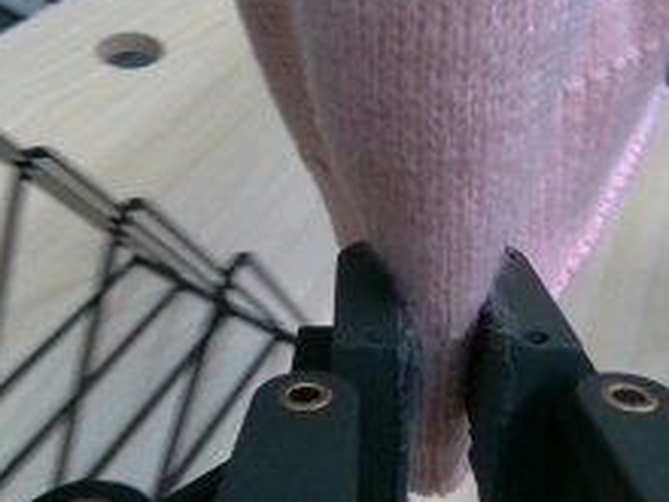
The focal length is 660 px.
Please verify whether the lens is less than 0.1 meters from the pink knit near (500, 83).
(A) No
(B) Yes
(B) Yes
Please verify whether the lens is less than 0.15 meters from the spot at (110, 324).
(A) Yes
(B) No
(B) No
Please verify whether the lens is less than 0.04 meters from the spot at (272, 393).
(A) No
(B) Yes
(A) No
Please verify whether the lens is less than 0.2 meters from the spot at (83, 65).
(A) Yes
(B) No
(B) No
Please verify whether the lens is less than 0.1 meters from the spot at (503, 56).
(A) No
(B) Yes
(B) Yes
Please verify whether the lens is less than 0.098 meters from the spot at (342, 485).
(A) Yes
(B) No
(A) Yes
